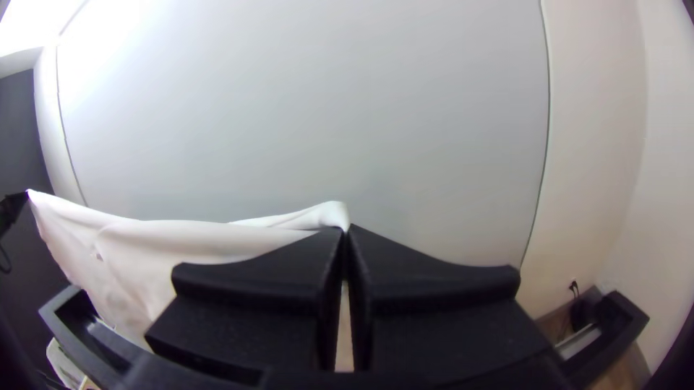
> From where this photo was taken, how far away is the spot at pixel (x=373, y=12) (cm)?
About 18.2 centimetres
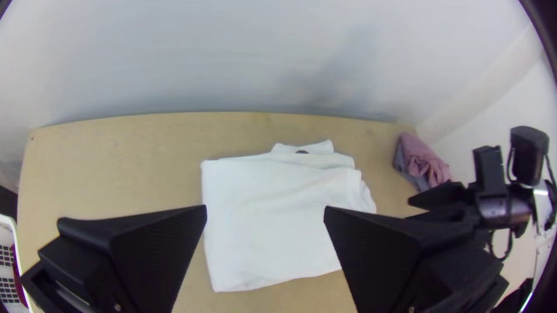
> From where this photo was taken, how far away is the spot at pixel (x=358, y=163) (cm)?
About 43.4 centimetres
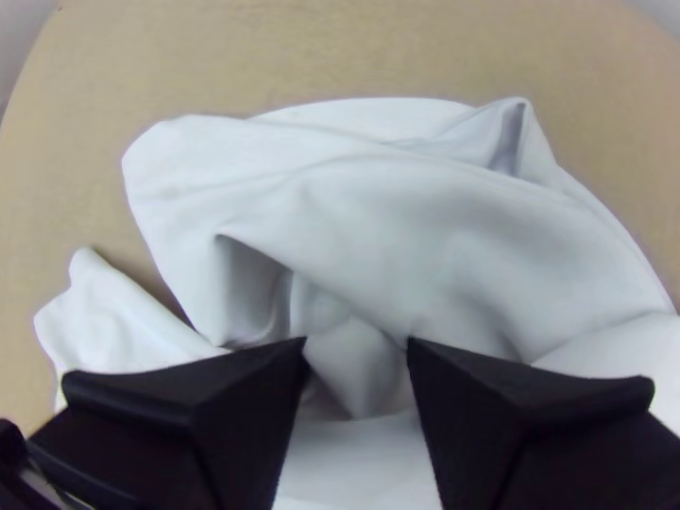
> From where this photo was taken, how far away is the t-shirt at pixel (x=370, y=207) (cm)?
About 13.5 centimetres
